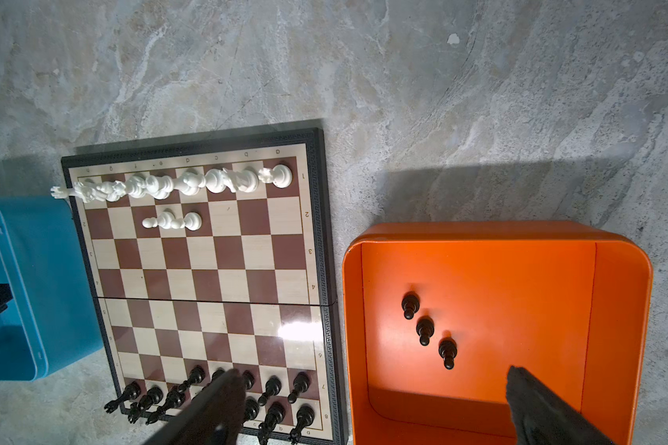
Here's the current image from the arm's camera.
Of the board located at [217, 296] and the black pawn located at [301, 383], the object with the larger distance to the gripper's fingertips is the board.
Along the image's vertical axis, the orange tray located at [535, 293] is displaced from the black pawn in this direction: up.
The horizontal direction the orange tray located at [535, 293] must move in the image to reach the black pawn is left.
